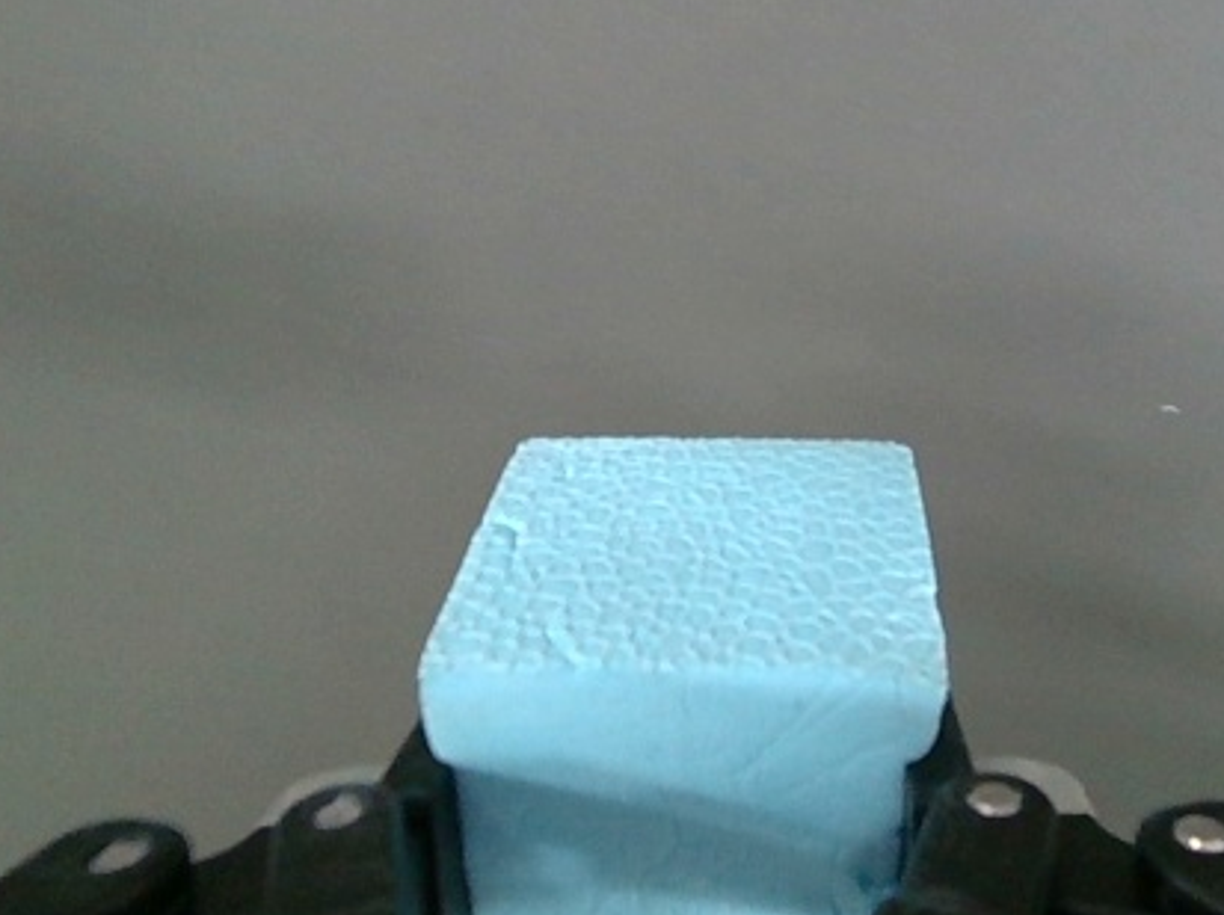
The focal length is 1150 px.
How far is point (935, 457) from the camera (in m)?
0.431
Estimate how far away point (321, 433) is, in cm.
42.6
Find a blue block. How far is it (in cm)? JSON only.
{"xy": [689, 670], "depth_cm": 11.7}
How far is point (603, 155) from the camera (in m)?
0.391
